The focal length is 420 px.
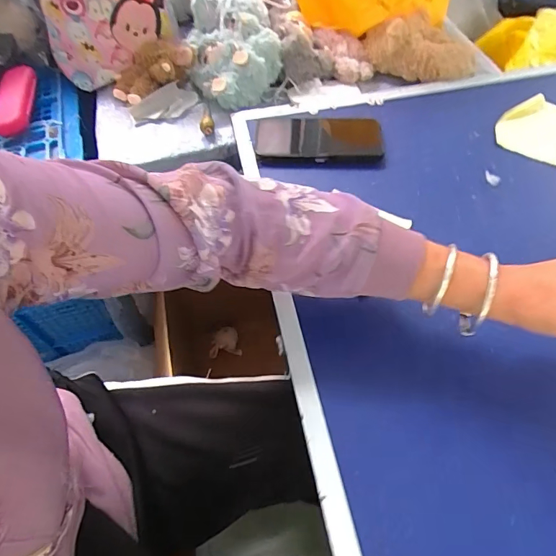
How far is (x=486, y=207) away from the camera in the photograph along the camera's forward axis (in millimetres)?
508

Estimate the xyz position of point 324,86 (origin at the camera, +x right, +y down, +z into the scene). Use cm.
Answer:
(7.2, -29.8, 65.8)

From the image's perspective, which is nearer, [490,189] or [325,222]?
[325,222]

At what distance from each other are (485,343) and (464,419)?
7.4 cm

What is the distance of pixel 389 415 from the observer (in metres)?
0.37

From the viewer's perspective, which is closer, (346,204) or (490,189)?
(346,204)

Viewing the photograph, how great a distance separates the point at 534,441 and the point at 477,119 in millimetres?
417

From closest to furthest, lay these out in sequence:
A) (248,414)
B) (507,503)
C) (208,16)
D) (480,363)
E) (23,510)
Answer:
(23,510) → (507,503) → (480,363) → (248,414) → (208,16)

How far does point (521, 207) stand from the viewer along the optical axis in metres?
0.51

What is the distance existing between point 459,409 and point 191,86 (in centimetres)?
58.9

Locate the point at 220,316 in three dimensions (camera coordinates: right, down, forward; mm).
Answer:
(-136, 91, 986)

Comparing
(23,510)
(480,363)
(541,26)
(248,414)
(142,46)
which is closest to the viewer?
(23,510)

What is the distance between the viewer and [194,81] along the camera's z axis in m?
0.65

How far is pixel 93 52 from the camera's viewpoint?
2.019ft

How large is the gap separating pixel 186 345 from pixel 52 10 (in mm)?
697

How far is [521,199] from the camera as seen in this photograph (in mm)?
508

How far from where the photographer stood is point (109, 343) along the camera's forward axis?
0.78m

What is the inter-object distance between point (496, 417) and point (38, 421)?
359mm

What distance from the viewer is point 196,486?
0.45 meters

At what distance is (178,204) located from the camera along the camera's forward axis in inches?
11.62

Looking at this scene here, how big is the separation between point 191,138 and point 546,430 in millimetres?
537

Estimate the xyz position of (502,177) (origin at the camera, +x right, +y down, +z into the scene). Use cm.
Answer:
(27.6, -12.3, 52.0)

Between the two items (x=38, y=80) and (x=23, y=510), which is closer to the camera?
(x=23, y=510)
